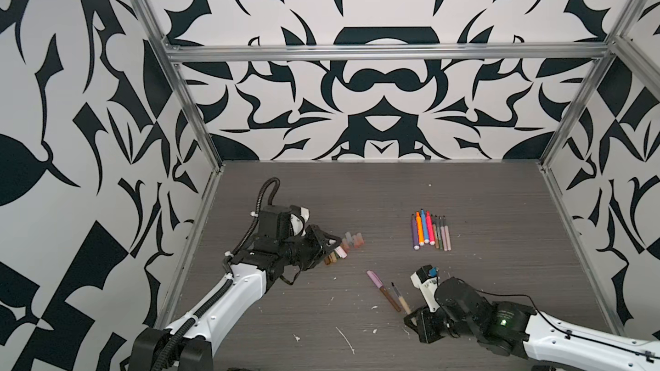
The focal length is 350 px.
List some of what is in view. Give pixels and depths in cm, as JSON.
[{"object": "orange highlighter pen", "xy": [420, 237], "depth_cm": 102.2}, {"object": "pink highlighter pen", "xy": [431, 238], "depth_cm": 101.9}, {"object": "blue highlighter pen", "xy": [425, 238], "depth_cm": 102.1}]
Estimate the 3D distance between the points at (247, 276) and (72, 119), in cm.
47.1
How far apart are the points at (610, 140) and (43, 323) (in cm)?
133.1
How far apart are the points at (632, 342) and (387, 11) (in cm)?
85.0
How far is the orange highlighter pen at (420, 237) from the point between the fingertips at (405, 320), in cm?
29.3
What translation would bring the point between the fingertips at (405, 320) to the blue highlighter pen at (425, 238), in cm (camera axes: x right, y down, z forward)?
8.4, -15.6, 23.3
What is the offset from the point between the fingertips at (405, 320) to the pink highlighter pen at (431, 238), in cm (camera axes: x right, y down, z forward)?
10.0, -15.8, 23.1
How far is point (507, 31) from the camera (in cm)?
93.2
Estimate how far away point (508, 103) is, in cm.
110.7
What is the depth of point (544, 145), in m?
1.226
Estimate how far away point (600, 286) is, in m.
0.983
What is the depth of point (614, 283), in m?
0.947
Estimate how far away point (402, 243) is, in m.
1.030
